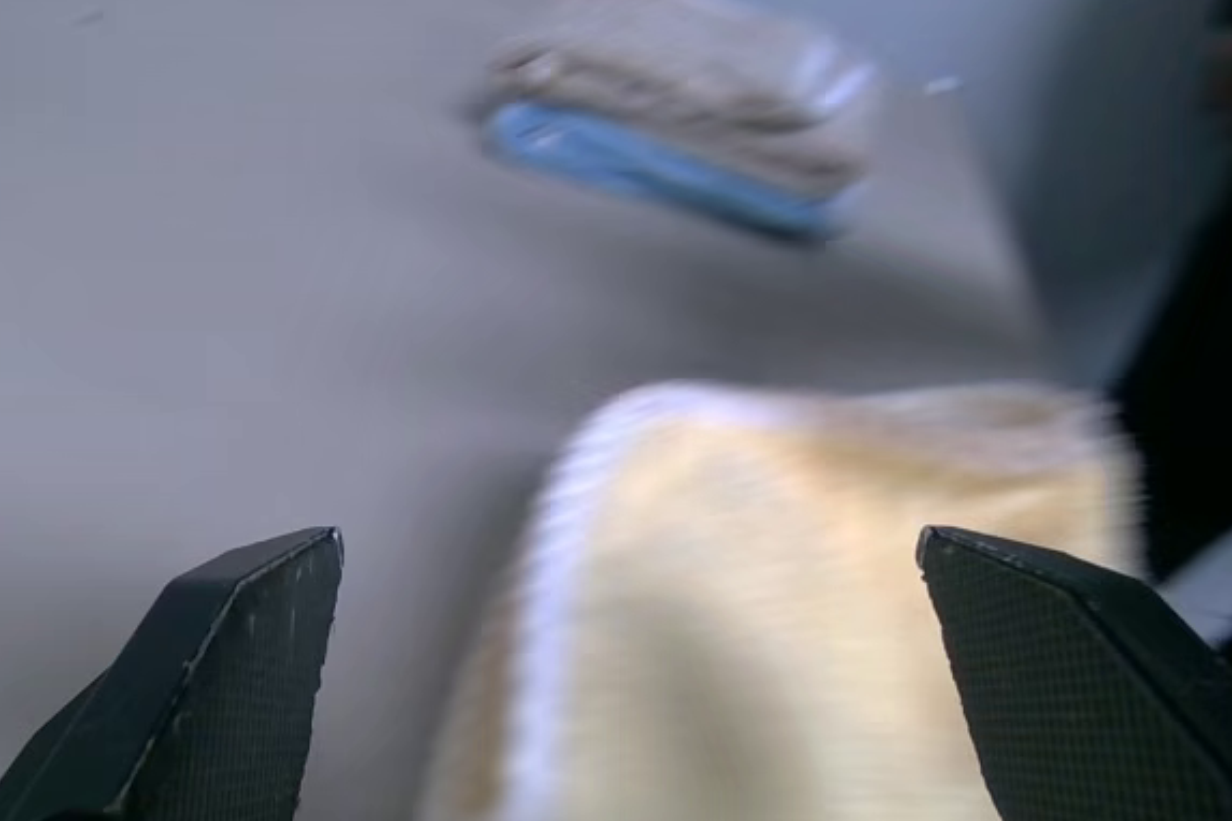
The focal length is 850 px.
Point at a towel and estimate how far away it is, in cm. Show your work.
Pixel: (590, 149)
Edge pixels: (491, 120), (843, 225)
Apparent span = √((843 - 491)² + (225 - 120)²) = 367 px
True span ≈ 16.6 cm
Depth = focal length · true span / apparent span = 850 · 16.6 / 367 = 38.4 cm
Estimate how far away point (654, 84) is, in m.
0.35
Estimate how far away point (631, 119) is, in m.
0.36
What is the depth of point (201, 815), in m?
0.07
